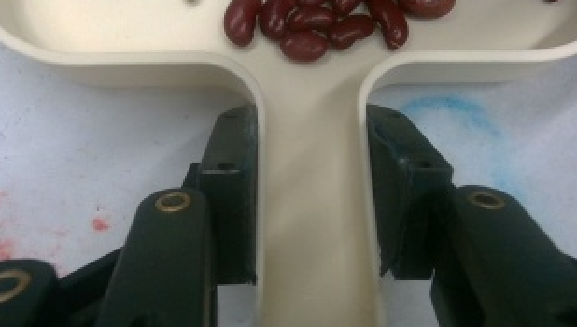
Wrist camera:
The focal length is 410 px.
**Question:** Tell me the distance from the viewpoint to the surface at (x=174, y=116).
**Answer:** Roughly 12.1 cm.

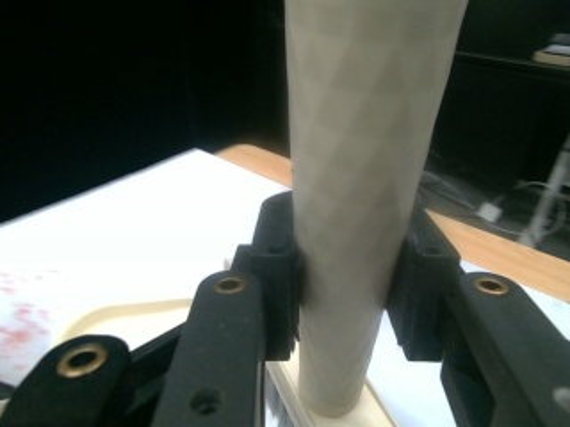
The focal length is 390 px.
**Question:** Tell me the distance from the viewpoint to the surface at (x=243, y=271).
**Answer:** Roughly 7.8 cm.

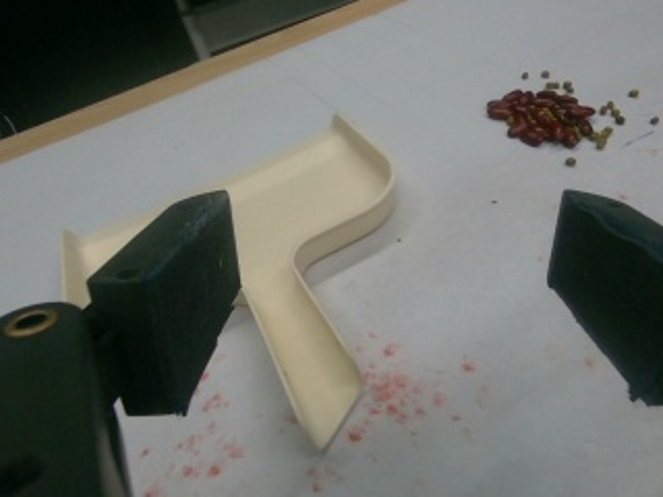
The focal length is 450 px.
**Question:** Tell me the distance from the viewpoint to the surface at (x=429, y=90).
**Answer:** Roughly 32.1 cm.

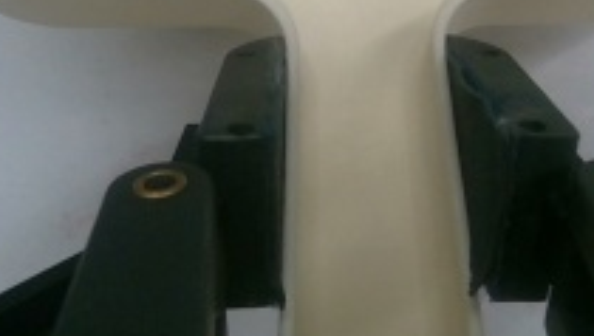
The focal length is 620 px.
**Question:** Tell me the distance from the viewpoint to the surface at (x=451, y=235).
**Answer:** Roughly 9.5 cm.

